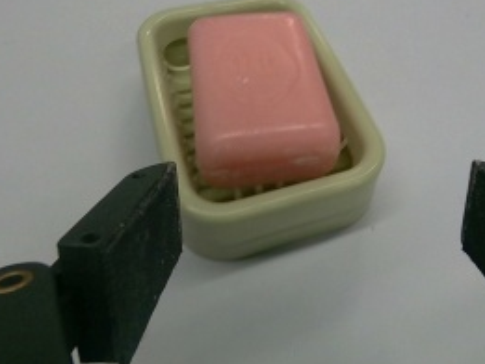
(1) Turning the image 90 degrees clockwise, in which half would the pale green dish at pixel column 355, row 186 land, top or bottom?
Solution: bottom
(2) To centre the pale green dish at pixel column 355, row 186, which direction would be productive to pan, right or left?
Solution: right
